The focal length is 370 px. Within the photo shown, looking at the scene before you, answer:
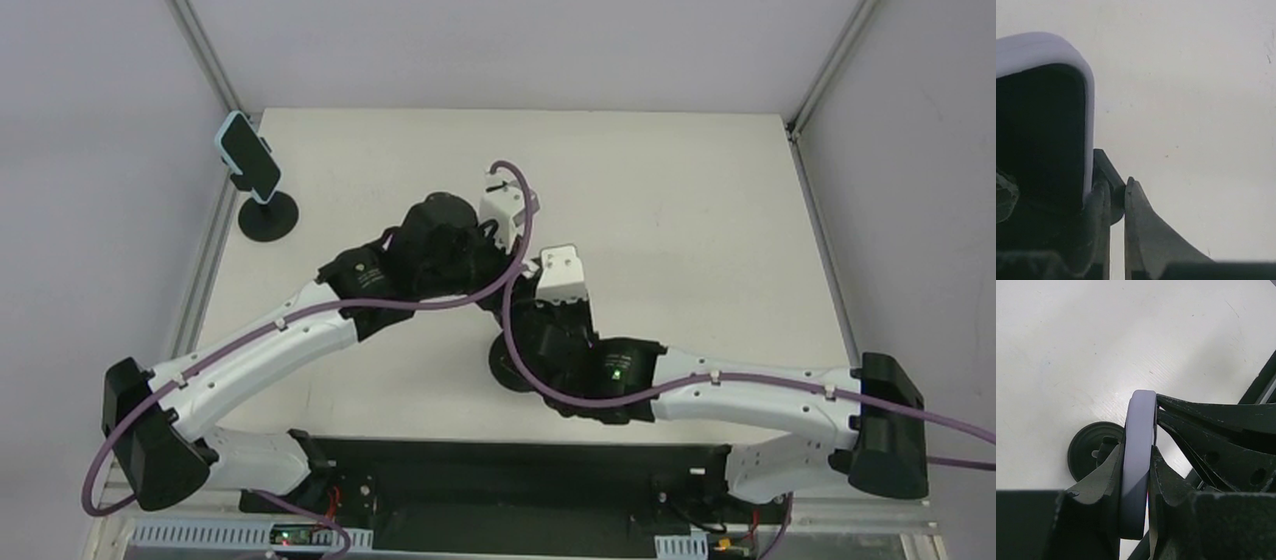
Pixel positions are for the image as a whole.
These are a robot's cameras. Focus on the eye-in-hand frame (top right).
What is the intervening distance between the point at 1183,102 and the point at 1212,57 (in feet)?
0.26

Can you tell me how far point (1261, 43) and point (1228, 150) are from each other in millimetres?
167

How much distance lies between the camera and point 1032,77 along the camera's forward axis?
10.9 centimetres

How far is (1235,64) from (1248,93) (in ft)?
0.14

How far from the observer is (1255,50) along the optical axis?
0.47m

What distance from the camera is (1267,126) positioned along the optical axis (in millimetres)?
428

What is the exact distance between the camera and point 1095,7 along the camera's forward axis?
1.478 ft

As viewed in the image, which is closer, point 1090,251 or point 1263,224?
point 1090,251

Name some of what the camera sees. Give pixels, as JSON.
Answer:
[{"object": "stand", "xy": [1108, 167]}]

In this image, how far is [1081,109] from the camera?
127 millimetres

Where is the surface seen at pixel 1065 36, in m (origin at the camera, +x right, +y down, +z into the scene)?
(-0.081, -0.118, 0.423)

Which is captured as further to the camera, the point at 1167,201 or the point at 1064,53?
the point at 1167,201

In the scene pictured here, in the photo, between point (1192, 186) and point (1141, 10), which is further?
point (1141, 10)

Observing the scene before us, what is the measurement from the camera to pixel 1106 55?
42.3 centimetres

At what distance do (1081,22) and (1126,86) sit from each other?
0.10 m

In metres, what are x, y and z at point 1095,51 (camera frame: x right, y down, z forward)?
(-0.046, -0.101, 0.423)

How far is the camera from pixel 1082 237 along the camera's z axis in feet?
0.29

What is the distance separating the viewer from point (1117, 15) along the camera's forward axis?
451 mm
